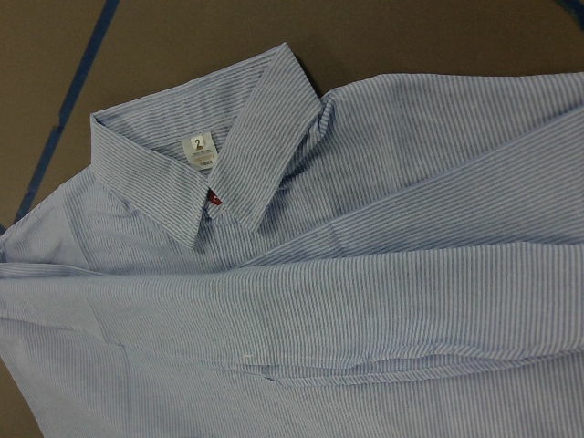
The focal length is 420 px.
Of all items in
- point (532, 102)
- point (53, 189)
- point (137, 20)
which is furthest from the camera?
point (53, 189)

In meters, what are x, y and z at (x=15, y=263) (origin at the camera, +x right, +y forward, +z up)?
(-0.259, 0.392, -0.043)

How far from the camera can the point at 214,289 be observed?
0.296 meters

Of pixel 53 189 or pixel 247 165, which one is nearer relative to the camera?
pixel 247 165

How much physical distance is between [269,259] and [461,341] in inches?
5.25

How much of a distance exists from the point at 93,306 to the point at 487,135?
322 millimetres

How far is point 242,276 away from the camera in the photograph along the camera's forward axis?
0.286 meters

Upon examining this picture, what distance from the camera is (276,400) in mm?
311

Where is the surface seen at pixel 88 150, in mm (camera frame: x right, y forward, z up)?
(-163, 335, 54)

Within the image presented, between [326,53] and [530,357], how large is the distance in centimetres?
21.1

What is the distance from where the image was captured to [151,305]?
32.3 cm

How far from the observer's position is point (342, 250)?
277 millimetres

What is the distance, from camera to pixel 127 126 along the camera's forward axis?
0.318 meters

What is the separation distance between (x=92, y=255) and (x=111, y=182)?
0.243 feet

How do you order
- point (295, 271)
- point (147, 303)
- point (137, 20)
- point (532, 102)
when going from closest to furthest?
1. point (532, 102)
2. point (295, 271)
3. point (137, 20)
4. point (147, 303)

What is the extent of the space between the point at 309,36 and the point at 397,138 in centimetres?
8.3

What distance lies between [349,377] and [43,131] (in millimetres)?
308

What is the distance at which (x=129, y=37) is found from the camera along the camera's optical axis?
0.988 ft

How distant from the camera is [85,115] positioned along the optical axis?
329 millimetres

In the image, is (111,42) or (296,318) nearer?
(296,318)

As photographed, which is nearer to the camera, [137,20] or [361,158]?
[361,158]

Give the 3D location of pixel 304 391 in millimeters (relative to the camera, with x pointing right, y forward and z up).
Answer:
(8, 297, -122)

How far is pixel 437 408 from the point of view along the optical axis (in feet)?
0.875
